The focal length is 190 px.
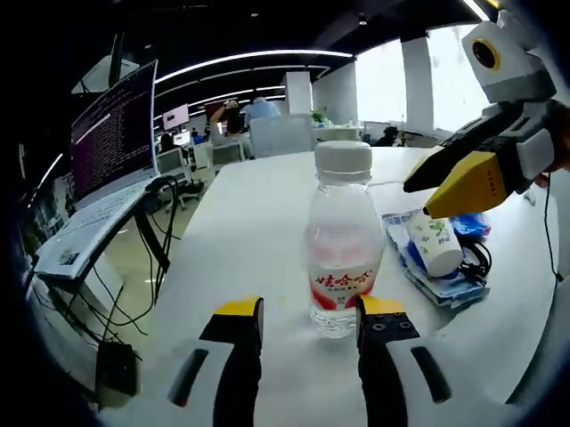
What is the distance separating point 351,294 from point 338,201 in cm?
6.5

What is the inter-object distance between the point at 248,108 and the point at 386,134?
196.0 cm

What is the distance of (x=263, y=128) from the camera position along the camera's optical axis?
1.149m

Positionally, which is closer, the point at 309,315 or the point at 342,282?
the point at 342,282

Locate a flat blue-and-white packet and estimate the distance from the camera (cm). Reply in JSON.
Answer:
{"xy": [427, 280], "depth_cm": 19.6}

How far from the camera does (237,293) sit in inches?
8.89

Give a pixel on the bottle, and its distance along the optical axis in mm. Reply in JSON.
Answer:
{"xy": [340, 240], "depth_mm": 104}

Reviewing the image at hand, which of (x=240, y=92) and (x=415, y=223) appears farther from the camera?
(x=240, y=92)

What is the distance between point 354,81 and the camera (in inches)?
141.97

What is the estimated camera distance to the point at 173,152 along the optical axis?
2.041 m

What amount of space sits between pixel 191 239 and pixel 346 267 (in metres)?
0.352

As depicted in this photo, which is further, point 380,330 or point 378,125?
point 378,125

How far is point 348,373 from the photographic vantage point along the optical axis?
128mm

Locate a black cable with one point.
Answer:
(476,262)

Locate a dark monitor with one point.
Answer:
[111, 133]

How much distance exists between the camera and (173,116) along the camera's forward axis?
231.1cm

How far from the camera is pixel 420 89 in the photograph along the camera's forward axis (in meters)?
2.015

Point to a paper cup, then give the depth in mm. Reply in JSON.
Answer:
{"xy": [434, 241], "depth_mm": 186}

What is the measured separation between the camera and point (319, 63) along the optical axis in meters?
3.947

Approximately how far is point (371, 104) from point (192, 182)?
12.937ft

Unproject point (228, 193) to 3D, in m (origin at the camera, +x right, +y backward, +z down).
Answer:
(-0.232, -0.551, -0.080)

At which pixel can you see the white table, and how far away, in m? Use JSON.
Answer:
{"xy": [231, 222], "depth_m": 0.393}

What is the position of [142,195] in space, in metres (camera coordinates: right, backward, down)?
(-0.245, -0.210, -0.037)
